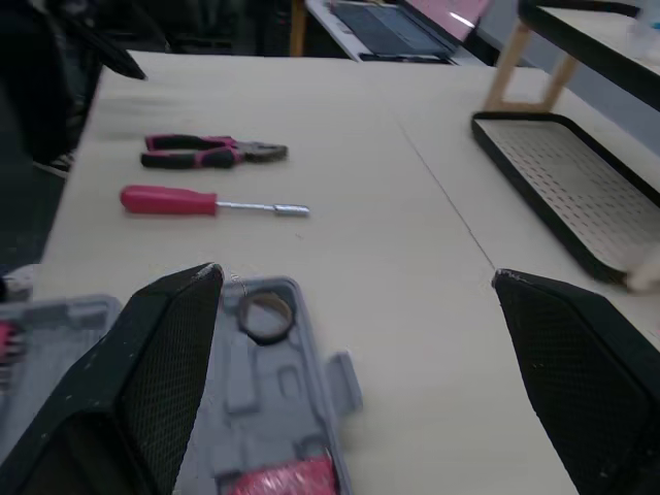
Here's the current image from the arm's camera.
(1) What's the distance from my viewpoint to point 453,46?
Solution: 38.0 inches.
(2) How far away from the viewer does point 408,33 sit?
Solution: 40.1 inches.
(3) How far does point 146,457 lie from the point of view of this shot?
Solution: 2.4 inches.
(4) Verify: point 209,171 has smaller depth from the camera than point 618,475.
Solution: No.
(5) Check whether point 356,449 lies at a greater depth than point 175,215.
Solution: No.
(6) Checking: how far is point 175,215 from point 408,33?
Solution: 35.2 inches.
